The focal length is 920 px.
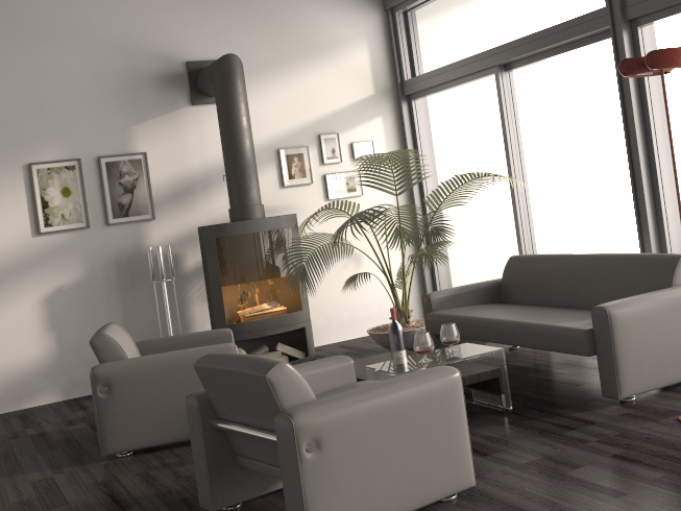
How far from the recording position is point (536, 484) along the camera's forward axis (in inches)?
153

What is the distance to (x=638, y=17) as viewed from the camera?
19.2 feet

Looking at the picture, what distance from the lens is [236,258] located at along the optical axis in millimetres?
7536

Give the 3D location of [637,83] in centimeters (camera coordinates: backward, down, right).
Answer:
(-595, -113, 197)

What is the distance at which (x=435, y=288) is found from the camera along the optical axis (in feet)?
29.3

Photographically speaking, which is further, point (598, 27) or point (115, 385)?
point (598, 27)

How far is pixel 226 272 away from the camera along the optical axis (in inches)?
297

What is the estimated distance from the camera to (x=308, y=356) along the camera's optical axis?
804 centimetres

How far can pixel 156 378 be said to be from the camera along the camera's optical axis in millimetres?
5447

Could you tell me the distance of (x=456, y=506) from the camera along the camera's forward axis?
3.78m

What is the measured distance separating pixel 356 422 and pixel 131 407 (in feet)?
7.44

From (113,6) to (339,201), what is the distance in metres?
2.62

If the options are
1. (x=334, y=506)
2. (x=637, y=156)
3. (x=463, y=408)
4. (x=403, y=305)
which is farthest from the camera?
(x=403, y=305)

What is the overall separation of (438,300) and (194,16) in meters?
3.46

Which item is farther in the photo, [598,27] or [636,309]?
[598,27]

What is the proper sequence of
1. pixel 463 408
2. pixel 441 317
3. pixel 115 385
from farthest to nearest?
pixel 441 317
pixel 115 385
pixel 463 408

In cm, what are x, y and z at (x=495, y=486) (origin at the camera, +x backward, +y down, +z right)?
(-394, 98, 66)

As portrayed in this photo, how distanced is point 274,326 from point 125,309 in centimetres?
128

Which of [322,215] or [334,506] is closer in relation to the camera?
[334,506]

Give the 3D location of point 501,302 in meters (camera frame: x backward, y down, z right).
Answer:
(-6.86, 0.35, 1.20)

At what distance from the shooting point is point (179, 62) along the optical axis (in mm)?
8069

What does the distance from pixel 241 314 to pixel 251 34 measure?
2.55 metres

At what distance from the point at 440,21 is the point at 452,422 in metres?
6.13
